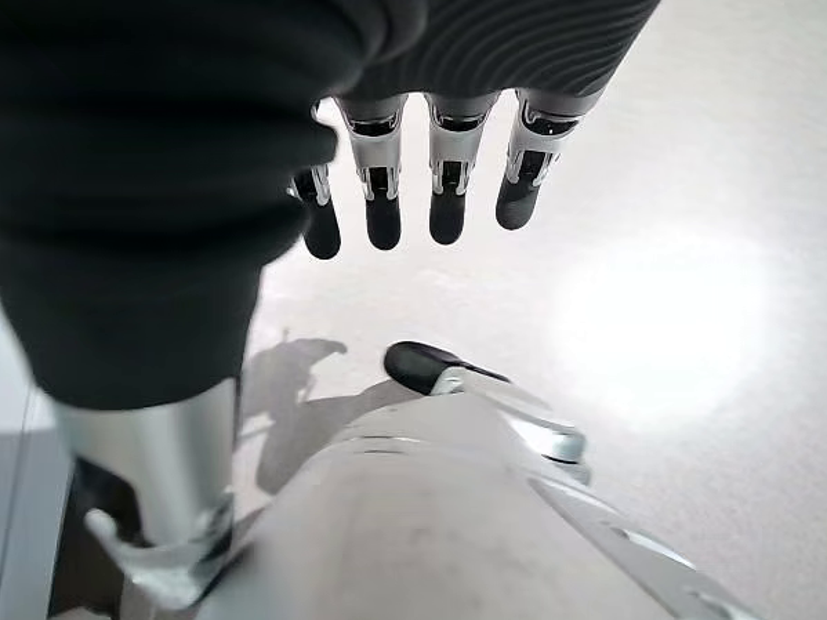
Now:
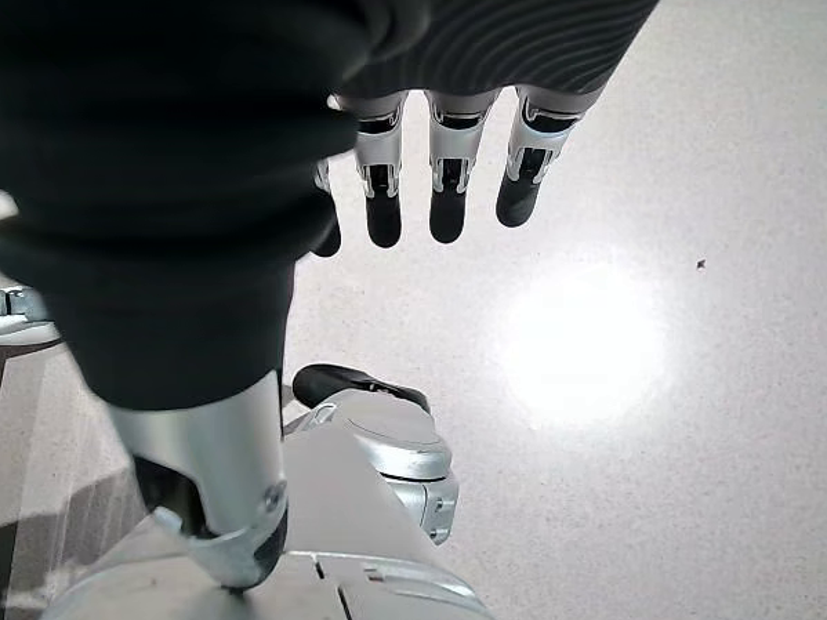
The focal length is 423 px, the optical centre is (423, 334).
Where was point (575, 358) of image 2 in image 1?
[683, 366]
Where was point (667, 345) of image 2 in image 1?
[792, 364]
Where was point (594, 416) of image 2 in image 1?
[696, 429]
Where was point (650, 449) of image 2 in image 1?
[755, 471]
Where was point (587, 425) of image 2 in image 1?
[687, 438]
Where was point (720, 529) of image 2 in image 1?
[818, 563]
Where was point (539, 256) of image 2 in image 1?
[657, 252]
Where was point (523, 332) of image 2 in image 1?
[629, 332]
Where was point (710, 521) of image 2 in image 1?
[809, 553]
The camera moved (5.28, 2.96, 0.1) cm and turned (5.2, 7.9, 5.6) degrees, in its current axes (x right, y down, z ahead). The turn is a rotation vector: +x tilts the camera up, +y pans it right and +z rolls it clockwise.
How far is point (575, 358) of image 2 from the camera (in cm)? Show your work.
Same point in image 1: (683, 366)
Lens distortion: small
With the camera's turn undone = (683, 366) rotated by (-5.2, -7.9, -5.6) degrees = (614, 380)
Disparity in x = 614 - 575 = 39 px
Pixels from centre = 614 - 423 = 191 px
Depth = (focal length × move right - pixels from centre × move ahead) / disparity = (423 × 5.28 - 191 × 0.1) / 39 = (2233.44 - 19.1) / 39 = 2214.34 / 39 = 56.8 cm
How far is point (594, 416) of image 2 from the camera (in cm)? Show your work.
Same point in image 1: (696, 429)
Lens distortion: small
With the camera's turn undone = (696, 429) rotated by (-5.2, -7.9, -5.6) degrees = (633, 438)
Disparity in x = 633 - 594 = 39 px
Pixels from centre = 633 - 423 = 210 px
Depth = (focal length × move right - pixels from centre × move ahead) / disparity = (423 × 5.28 - 210 × 0.1) / 39 = (2233.44 - 21) / 39 = 2212.44 / 39 = 56.7 cm
